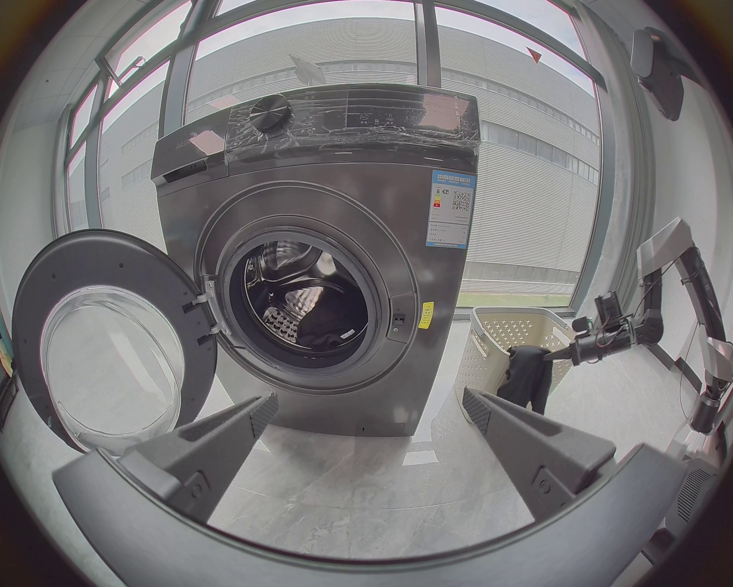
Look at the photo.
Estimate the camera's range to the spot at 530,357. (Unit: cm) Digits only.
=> 38.0
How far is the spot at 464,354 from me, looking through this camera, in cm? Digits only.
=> 65.4
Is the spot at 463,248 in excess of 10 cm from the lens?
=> Yep
